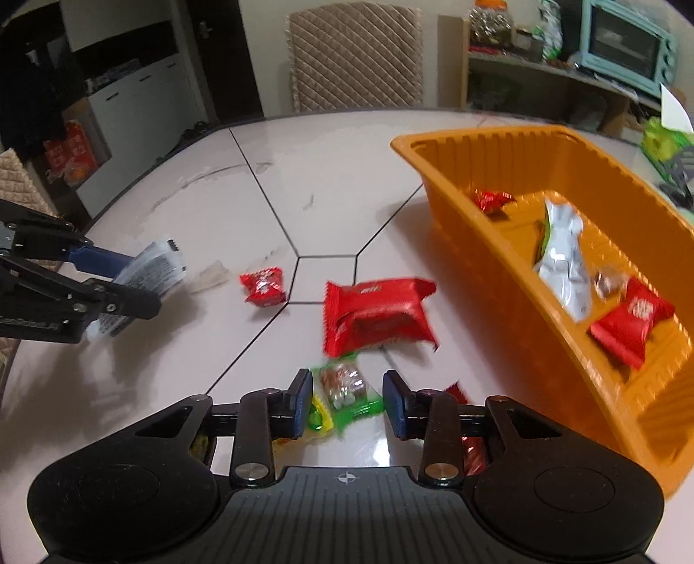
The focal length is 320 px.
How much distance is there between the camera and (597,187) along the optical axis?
227mm

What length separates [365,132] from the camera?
1.283 feet

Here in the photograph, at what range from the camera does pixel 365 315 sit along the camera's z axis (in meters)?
0.17

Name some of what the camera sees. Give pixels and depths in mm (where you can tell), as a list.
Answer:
- small red candy [263, 286]: 205 mm
- yellow snack [319, 416]: 157 mm
- green-wrapped snack [344, 383]: 157 mm
- large red packet [377, 313]: 170 mm
- orange tray [498, 260]

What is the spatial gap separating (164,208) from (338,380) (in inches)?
12.26

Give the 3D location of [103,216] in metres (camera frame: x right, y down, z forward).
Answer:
(-0.352, -0.120, 0.358)

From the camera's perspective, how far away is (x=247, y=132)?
0.45 meters

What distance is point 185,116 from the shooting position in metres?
2.29

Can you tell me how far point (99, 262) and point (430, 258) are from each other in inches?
9.46

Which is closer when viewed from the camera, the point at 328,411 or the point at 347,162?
the point at 328,411

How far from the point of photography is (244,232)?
27.8 cm

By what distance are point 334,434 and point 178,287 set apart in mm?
176

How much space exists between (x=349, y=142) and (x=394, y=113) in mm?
127

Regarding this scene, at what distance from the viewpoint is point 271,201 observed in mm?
304

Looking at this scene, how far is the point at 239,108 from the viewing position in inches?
97.98

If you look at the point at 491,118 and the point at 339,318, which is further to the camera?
the point at 491,118

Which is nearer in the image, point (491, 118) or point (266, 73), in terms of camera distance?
point (491, 118)

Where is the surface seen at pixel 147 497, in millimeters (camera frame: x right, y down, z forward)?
(-36, 36, 42)
